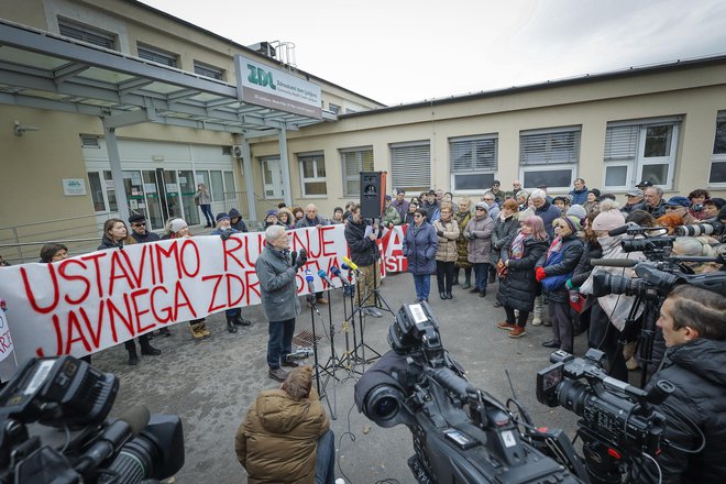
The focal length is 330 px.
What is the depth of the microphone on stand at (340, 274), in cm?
381.9
